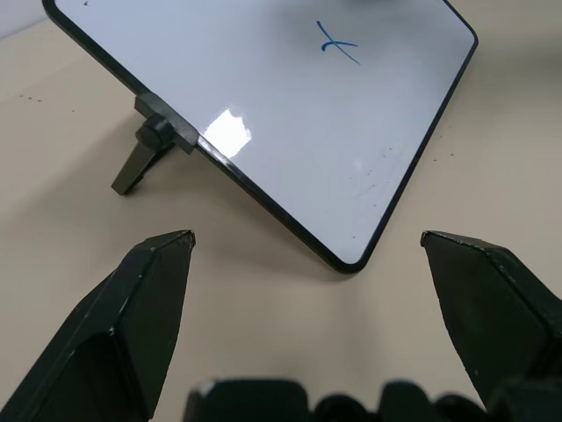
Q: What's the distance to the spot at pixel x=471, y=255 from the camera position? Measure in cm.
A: Looks like 8.0 centimeters.
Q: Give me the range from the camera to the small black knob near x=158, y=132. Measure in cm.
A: I'd estimate 14.8 centimeters.
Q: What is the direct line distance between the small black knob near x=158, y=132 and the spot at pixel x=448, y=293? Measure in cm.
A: Around 12.6 centimeters.
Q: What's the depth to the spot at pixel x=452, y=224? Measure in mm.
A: It's about 197 millimeters away.
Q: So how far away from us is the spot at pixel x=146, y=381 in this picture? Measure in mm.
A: 67 millimeters or so.
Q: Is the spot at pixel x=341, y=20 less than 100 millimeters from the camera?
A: no
